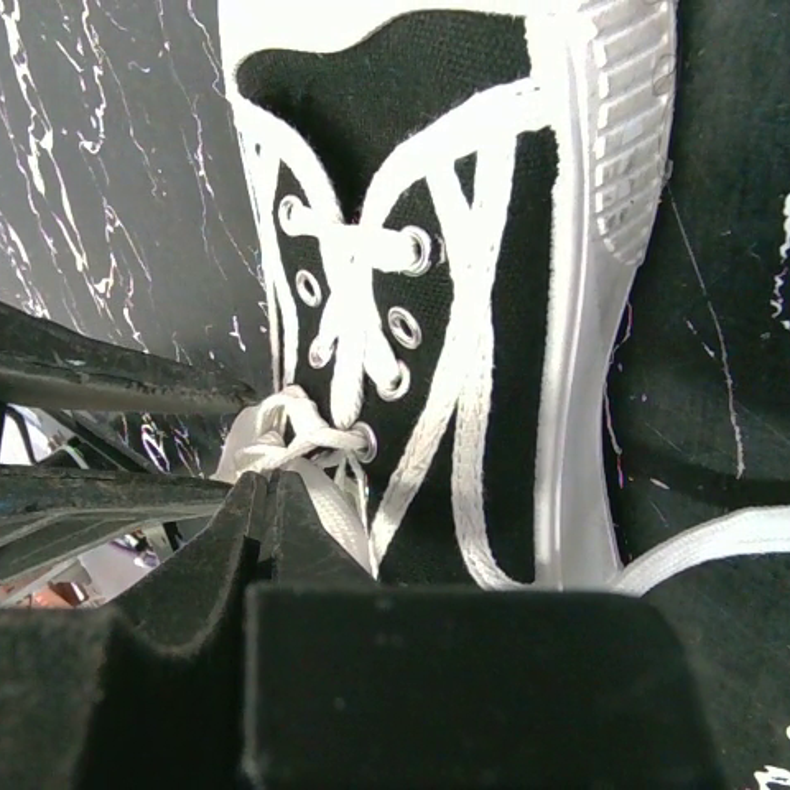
How far do the arm's fingertips sit from the shoe @ column 451, row 130?
about 0.078 m

